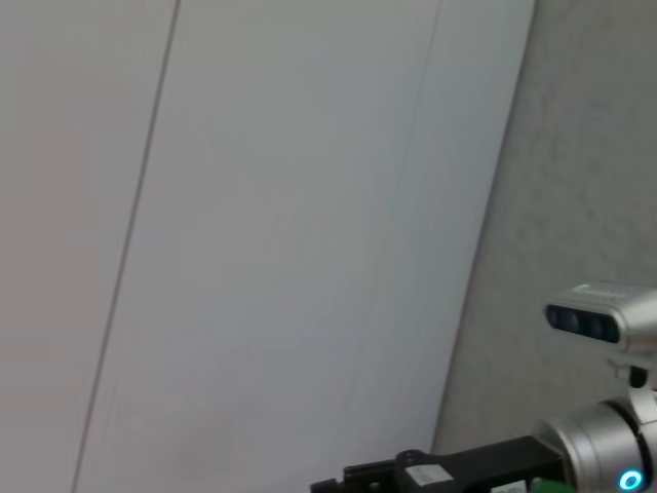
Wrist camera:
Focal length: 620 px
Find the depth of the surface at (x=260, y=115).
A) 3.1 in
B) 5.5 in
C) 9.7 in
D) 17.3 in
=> D
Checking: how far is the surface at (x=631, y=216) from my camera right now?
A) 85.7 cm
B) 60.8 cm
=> B
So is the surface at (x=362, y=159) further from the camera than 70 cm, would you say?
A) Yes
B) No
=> B
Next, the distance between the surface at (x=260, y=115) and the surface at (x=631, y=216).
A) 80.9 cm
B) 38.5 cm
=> B
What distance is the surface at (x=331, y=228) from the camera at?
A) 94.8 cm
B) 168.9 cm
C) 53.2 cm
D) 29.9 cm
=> C
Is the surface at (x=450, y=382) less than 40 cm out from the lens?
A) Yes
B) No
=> B
